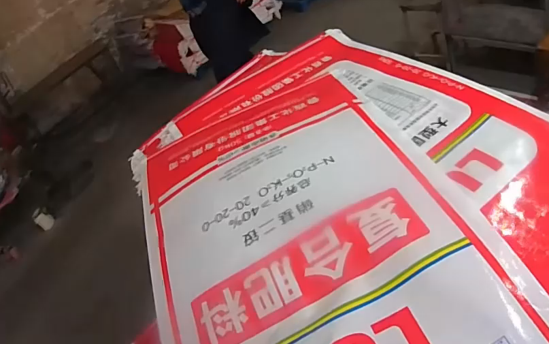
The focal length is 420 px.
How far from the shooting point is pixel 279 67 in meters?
1.200

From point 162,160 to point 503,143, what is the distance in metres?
0.776

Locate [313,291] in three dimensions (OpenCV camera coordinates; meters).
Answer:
(0.054, 0.173, 0.587)

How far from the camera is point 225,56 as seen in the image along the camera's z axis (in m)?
2.393

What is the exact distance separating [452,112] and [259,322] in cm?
53.3

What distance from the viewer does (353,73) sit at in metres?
1.019

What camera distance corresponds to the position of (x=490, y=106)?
0.739 m

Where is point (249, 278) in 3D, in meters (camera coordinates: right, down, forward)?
(-0.043, 0.168, 0.654)

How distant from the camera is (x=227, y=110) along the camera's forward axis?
1.087 m

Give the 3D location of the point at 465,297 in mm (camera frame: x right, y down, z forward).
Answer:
(241, 162, 477)

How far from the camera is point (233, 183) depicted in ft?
2.668

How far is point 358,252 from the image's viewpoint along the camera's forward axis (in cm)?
59.5

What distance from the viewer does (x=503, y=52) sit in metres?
2.032

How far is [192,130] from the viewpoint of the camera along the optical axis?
1.077 metres
